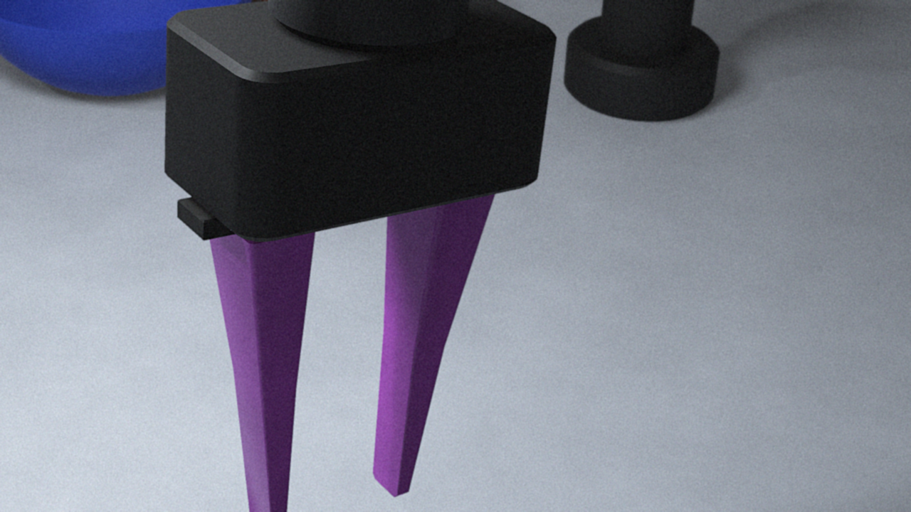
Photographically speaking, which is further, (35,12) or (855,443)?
(35,12)

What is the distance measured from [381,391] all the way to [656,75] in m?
0.469

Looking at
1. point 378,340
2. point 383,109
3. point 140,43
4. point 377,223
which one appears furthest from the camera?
point 140,43

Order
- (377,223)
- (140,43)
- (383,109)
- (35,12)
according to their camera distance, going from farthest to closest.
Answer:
(35,12) > (140,43) > (377,223) > (383,109)

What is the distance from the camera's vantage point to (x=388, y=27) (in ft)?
1.259

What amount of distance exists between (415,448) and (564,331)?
9.98 inches

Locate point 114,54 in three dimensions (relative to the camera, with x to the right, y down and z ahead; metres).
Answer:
(-0.191, -0.113, 0.858)

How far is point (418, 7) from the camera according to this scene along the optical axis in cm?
38.4

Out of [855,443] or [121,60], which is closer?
[855,443]

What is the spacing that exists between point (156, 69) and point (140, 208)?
0.361 ft

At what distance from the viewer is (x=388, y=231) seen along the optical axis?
0.461 metres

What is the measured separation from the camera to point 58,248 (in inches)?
30.28

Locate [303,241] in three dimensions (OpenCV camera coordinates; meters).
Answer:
(-0.041, -0.004, 0.411)

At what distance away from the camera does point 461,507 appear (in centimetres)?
61.5

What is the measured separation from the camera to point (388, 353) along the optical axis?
1.558 ft

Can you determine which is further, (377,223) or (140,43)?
(140,43)

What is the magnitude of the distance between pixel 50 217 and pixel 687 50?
393 millimetres

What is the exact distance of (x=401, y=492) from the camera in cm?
48.8

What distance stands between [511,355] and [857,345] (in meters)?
0.167

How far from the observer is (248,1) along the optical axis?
0.914 m

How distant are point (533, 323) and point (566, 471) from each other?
11.0 cm

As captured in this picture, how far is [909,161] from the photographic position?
89.4 centimetres

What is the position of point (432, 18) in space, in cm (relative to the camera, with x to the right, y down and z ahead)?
(-0.6, -6.0, 38.8)
